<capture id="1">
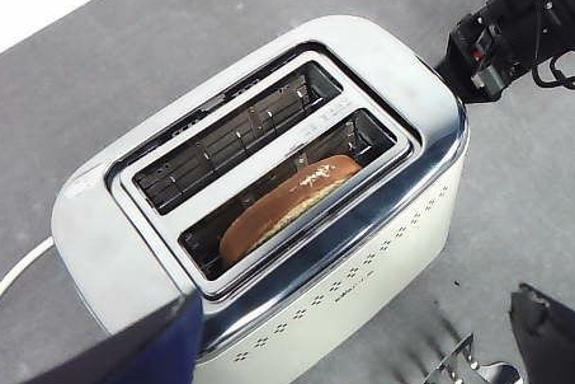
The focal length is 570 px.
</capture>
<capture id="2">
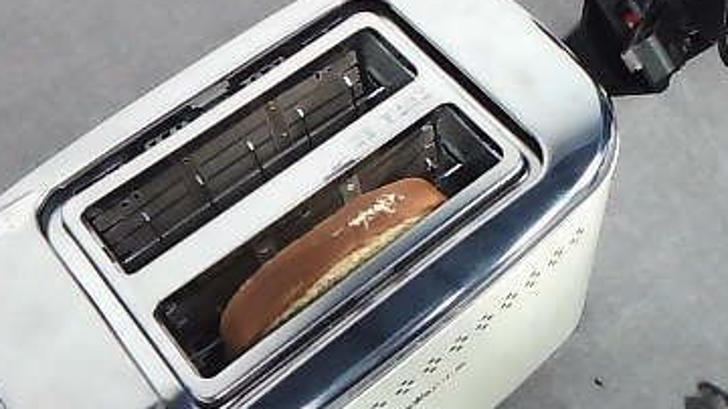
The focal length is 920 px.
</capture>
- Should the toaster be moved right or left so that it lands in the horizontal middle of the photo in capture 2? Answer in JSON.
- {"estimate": "right"}
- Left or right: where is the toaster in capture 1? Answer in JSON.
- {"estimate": "left"}
